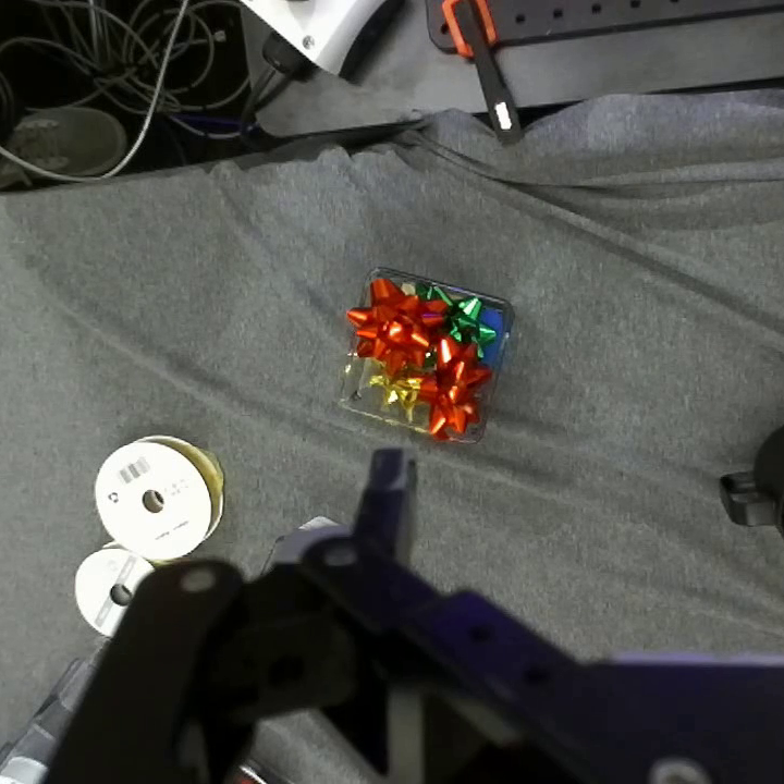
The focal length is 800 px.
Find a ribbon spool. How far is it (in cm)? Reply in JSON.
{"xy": [159, 486], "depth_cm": 67.7}
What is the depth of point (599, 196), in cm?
57.9
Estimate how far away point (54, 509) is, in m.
0.71
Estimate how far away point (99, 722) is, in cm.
8.3
